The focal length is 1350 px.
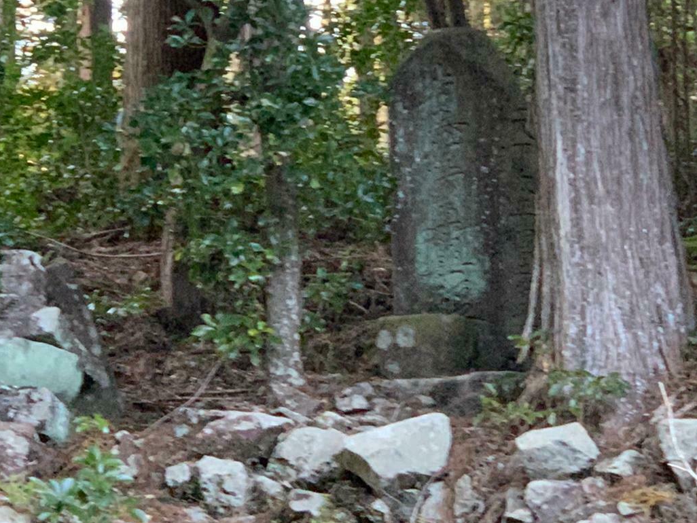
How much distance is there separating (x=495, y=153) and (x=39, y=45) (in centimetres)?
502

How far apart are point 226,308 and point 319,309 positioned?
0.60m

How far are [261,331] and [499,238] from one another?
159 cm

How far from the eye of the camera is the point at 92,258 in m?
9.83

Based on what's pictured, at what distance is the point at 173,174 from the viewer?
6.83 metres

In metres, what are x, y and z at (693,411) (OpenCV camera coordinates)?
(1.50, 0.65, 5.86)

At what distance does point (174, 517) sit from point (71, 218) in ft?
16.7

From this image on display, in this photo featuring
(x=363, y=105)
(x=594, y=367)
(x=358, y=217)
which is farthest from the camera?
(x=363, y=105)

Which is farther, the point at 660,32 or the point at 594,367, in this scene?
the point at 660,32

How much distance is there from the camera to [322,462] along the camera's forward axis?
611 cm

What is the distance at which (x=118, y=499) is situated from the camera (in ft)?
17.1

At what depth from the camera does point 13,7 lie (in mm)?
11465

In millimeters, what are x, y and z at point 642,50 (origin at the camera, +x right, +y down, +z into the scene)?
(1410, -1009, 6368)

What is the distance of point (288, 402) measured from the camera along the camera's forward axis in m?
7.07

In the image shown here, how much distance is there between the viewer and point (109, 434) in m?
6.64

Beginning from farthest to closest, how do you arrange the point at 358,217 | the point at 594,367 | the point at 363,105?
the point at 363,105, the point at 358,217, the point at 594,367

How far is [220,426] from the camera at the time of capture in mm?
6563

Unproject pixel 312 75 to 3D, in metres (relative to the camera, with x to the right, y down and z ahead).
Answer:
(-0.18, -0.93, 6.71)

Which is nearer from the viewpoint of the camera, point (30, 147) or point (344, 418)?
point (344, 418)

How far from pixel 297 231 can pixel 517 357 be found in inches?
54.7

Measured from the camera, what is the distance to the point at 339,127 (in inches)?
293

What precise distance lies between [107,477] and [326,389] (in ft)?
7.76

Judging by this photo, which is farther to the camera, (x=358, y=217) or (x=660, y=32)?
(x=660, y=32)
